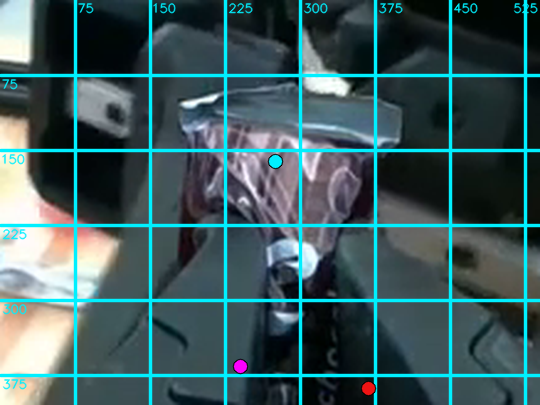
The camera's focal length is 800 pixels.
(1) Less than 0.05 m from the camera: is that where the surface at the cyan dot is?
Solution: No
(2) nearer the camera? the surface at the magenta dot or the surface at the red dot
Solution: The surface at the magenta dot
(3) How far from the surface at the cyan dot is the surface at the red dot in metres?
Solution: About 0.032 m
